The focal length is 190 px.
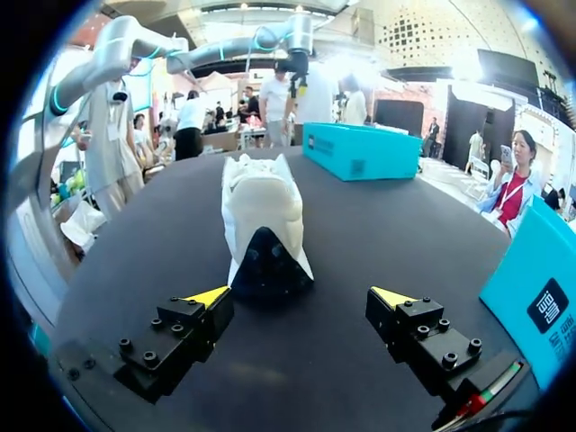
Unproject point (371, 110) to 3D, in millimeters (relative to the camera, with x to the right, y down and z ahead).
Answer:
(2346, -3718, 5240)

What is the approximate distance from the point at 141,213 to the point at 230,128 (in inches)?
109.75

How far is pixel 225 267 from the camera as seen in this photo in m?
0.220

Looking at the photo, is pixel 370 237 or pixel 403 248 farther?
pixel 370 237

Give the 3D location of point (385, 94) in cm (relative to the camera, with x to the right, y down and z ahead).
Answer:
(282.7, -423.0, 483.9)

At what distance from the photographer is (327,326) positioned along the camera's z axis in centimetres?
15.8

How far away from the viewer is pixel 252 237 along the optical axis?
146mm

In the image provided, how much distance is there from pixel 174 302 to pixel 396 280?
0.224 meters

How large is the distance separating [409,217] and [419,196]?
0.146 meters

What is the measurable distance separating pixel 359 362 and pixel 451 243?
27.0cm

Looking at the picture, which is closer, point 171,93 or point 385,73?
point 171,93

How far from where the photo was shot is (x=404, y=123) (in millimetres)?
5086

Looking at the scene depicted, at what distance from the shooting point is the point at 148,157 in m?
2.332

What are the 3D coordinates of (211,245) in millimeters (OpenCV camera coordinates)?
(-133, 35, 256)

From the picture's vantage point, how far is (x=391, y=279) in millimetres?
205

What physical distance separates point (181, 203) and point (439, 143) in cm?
690.9

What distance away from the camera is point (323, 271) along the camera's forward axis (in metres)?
0.221

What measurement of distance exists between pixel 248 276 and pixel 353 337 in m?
0.112

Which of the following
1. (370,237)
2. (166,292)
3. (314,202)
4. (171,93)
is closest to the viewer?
(166,292)

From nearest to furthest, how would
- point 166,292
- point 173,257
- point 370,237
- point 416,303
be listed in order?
point 416,303 → point 166,292 → point 173,257 → point 370,237

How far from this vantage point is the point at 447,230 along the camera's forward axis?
0.293 m

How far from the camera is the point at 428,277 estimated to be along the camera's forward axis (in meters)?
0.201
